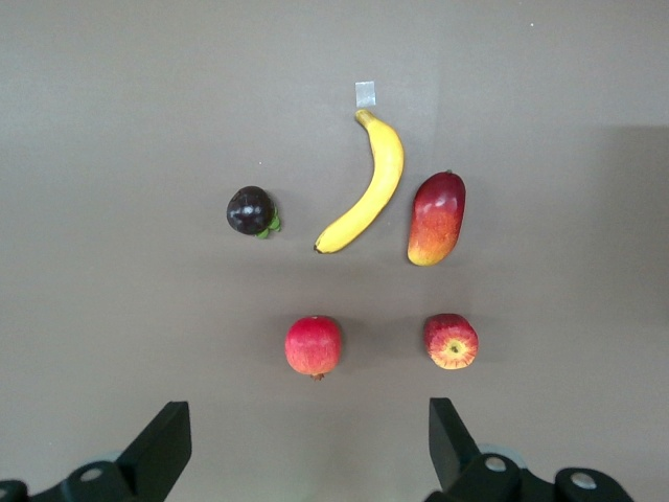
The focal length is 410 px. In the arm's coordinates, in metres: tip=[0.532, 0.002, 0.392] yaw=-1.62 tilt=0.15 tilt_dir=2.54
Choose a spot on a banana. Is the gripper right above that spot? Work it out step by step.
Banana: pixel (351, 224)
Spot straight below the gripper: (352, 242)
Gap right in the picture ≈ 0.001 m
Gap up in the picture ≈ 0.024 m
Picture right, in the arm's axes = (cos(yaw), sin(yaw)) = (cos(-1.62), sin(-1.62)) = (-0.049, -0.999)
Picture up, in the arm's axes = (-sin(yaw), cos(yaw)) = (0.999, -0.049)
Move = gap right × picture right + gap up × picture up = 0.001 × (-0.049, -0.999) + 0.024 × (0.999, -0.049) = (0.024, -0.002) m
Target = tip + move = (0.532, 0.002) + (0.024, -0.002) = (0.556, 0.000) m
Length of the move = √(0.024² + (-0.002)²) = 0.024 m
Lined up (within 0.02 m)? 0.024 ≥ 0.02, so no
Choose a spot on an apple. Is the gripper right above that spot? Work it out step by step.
Apple: pixel (450, 335)
Spot straight below the gripper: (352, 242)
Gap right in the picture ≈ 0.124 m
Gap up in the picture ≈ -0.114 m
Picture right, in the arm's axes = (cos(yaw), sin(yaw)) = (cos(-1.62), sin(-1.62)) = (-0.049, -0.999)
Picture up, in the arm's axes = (-sin(yaw), cos(yaw)) = (0.999, -0.049)
Move = gap right × picture right + gap up × picture up = 0.124 × (-0.049, -0.999) + (-0.114) × (0.999, -0.049) = (-0.120, -0.118) m
Target = tip + move = (0.532, 0.002) + (-0.120, -0.118) = (0.412, -0.116) m
Length of the move = √((-0.120)² + (-0.118)²) = 0.168 m
Lined up (within 0.02 m)? 0.168 ≥ 0.02, so no
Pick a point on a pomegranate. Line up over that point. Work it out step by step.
Pomegranate: pixel (315, 337)
Spot straight below the gripper: (352, 242)
Gap right in the picture ≈ -0.047 m
Gap up in the picture ≈ -0.117 m
Picture right, in the arm's axes = (cos(yaw), sin(yaw)) = (cos(-1.62), sin(-1.62)) = (-0.049, -0.999)
Picture up, in the arm's axes = (-sin(yaw), cos(yaw)) = (0.999, -0.049)
Move = gap right × picture right + gap up × picture up = -0.047 × (-0.049, -0.999) + (-0.117) × (0.999, -0.049) = (-0.115, 0.053) m
Target = tip + move = (0.532, 0.002) + (-0.115, 0.053) = (0.417, 0.055) m
Length of the move = √((-0.115)² + 0.053²) = 0.127 m
Lined up before moving (within 0.02 m)? 0.127 ≥ 0.02, so no
